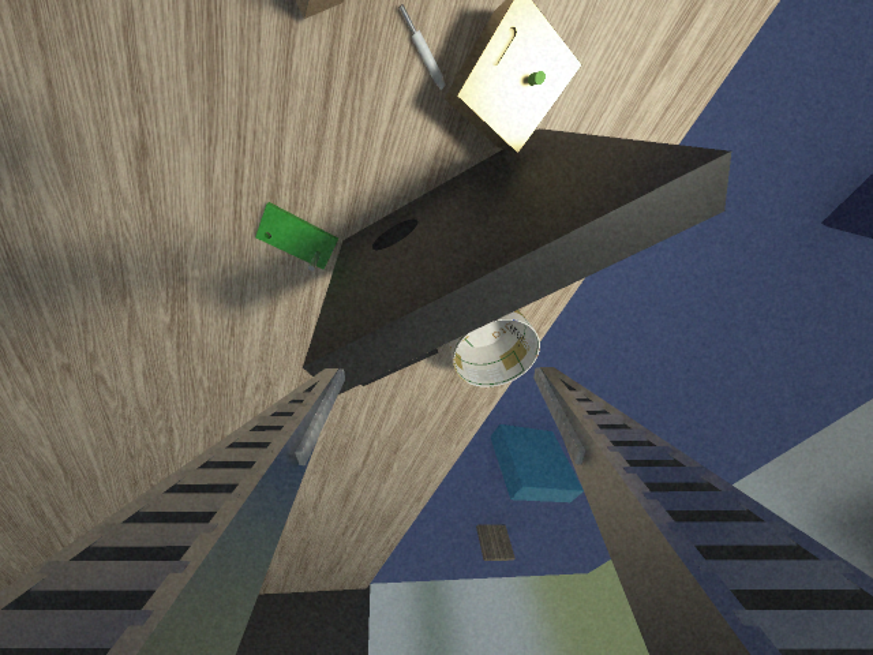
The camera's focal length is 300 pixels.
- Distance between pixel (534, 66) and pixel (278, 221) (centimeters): 24.8 centimeters
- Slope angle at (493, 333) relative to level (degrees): 2 degrees
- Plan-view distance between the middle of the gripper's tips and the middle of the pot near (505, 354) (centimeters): 18.8 centimeters
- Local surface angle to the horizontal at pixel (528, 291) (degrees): 0 degrees
